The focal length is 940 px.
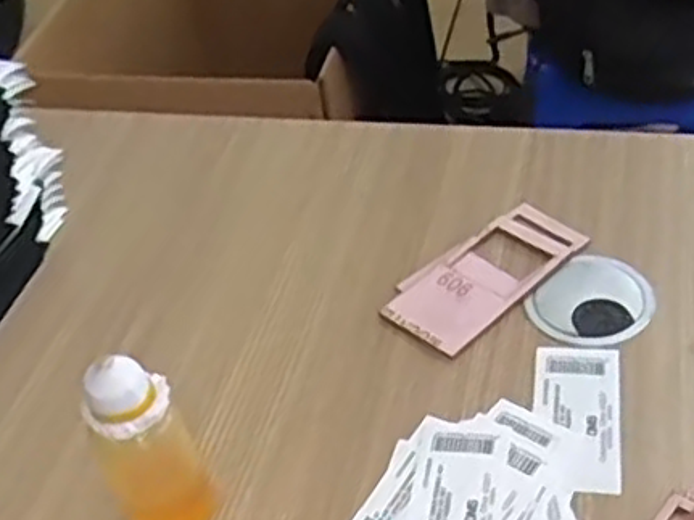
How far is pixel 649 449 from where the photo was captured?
0.397 metres

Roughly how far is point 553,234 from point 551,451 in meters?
0.144

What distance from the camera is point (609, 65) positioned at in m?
1.110

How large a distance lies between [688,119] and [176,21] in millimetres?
954

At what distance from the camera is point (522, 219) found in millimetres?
523

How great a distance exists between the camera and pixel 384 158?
584 mm

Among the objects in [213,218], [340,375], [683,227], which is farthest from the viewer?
[213,218]

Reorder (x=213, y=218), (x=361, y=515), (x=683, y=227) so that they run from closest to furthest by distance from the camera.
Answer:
(x=361, y=515) < (x=683, y=227) < (x=213, y=218)

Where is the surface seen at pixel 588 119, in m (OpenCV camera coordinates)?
(0.315, -0.182, 1.229)

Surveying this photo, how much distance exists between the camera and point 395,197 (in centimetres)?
55.6

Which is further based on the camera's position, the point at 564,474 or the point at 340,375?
the point at 340,375

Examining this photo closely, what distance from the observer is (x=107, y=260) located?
21.66 inches

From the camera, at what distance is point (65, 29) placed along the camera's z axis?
1726 mm

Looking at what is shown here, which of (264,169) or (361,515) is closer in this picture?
(361,515)

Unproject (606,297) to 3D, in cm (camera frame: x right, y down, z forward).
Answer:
(13.2, 1.8, 46.9)

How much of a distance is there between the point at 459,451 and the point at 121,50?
1492 mm

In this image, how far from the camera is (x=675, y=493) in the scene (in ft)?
1.234

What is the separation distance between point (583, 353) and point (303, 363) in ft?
0.452

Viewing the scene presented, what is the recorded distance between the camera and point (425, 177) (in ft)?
1.857

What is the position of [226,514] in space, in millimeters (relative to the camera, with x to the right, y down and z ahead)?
(-52, 110, 405)

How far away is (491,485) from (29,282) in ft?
0.947

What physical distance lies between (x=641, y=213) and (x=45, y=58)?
4.668 feet

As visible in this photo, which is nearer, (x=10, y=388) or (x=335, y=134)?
(x=10, y=388)
